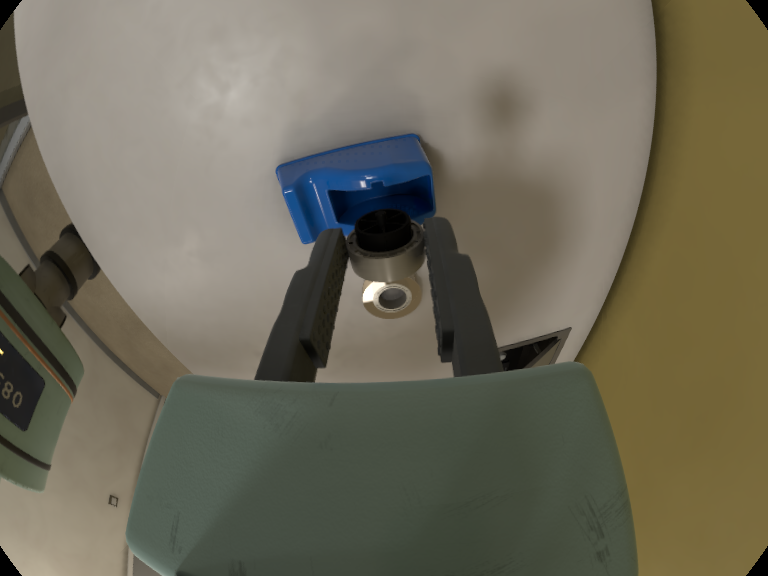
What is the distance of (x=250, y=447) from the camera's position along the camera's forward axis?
36 millimetres

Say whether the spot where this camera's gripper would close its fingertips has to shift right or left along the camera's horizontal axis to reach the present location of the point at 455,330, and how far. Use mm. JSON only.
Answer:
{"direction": "right", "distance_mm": 17}

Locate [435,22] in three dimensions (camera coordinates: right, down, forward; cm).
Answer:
(3.2, -16.3, 11.4)

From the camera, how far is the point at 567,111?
5.92 inches

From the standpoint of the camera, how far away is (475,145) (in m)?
0.172

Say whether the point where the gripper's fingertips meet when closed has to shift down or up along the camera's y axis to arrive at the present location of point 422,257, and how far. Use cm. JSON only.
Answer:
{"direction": "down", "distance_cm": 1.9}

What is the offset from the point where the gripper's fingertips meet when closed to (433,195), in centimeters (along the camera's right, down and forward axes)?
(2.7, -2.1, 2.1)

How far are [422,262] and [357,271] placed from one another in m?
0.028

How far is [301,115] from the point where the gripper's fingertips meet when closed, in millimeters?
98

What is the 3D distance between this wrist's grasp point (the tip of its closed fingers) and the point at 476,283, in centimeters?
6.6

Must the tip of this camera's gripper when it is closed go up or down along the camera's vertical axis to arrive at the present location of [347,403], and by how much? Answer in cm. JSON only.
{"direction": "down", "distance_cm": 5.0}

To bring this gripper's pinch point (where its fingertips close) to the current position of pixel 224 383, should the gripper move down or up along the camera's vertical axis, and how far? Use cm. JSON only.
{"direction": "down", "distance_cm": 5.0}

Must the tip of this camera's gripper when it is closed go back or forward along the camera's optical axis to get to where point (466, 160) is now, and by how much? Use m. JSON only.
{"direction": "forward", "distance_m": 0.048}

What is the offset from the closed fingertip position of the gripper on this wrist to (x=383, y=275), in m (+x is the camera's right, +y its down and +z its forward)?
(-0.001, 0.027, -0.019)

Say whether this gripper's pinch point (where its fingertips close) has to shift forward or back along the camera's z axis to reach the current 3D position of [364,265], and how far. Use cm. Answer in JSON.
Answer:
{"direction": "back", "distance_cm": 1.9}

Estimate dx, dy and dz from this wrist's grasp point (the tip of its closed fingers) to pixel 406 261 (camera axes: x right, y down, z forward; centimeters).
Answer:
(0.8, 2.1, -2.1)

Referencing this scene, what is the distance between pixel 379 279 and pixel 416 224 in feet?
0.102

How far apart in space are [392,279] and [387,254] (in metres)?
0.011

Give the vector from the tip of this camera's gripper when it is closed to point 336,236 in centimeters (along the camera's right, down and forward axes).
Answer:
(-2.0, 1.1, -2.0)

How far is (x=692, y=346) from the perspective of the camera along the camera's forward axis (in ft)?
0.505
